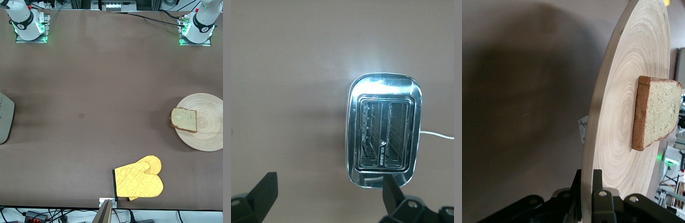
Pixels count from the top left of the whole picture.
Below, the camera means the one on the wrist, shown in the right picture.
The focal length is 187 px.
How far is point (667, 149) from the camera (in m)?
1.243
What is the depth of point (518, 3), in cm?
16.5
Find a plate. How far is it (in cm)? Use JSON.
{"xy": [624, 112], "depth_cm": 22.7}
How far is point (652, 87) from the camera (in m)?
0.255
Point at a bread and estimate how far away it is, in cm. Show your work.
Location: (659, 110)
Edge pixels: (652, 142), (661, 79)
Size in pixels = √((661 - 652)² + (142 - 79)²) = 64 px
True size ≈ 9.9 cm
Depth = focal length · true size / size in pixels = 187 · 9.9 / 64 = 28.9 cm
